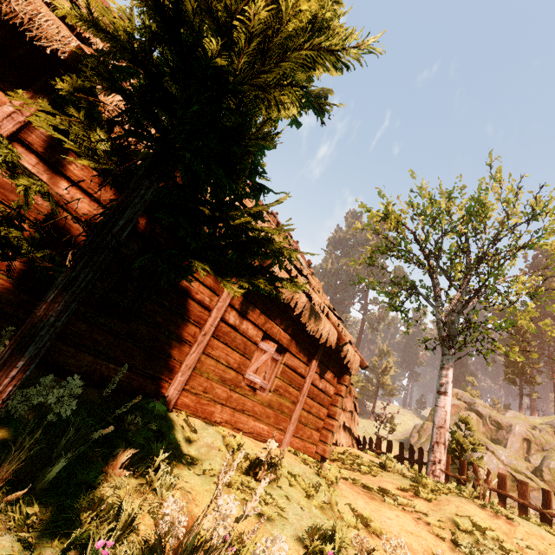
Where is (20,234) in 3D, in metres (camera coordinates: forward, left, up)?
(2.24, 2.08, 0.35)

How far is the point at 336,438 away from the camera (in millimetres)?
10305

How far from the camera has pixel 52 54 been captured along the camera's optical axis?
11.9ft

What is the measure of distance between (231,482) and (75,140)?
4.46 metres

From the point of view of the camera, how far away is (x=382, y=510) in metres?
5.47

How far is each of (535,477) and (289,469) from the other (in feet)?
101

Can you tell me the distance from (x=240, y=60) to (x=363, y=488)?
25.7 feet

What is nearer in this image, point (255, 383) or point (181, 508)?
point (181, 508)

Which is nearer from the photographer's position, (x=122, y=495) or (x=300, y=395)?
(x=122, y=495)

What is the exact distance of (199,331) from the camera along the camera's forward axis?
212 inches

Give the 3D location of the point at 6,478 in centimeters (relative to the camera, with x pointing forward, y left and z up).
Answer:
(208, 203, -150)

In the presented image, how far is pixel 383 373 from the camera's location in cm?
6056

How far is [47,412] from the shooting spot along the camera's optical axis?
311 cm

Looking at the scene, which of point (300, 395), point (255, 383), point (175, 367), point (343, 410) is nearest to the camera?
point (175, 367)

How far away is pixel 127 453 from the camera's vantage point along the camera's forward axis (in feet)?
10.0

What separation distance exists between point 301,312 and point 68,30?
22.7 ft

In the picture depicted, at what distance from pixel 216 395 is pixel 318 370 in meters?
3.86

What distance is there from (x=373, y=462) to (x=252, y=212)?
990 cm

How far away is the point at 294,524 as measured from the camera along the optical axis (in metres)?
3.72

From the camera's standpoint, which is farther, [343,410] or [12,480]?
[343,410]

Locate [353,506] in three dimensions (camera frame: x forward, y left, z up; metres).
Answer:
(4.90, -1.34, -4.03)

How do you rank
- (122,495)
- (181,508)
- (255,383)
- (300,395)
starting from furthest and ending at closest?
1. (300,395)
2. (255,383)
3. (122,495)
4. (181,508)

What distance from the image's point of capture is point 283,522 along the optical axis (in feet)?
11.9
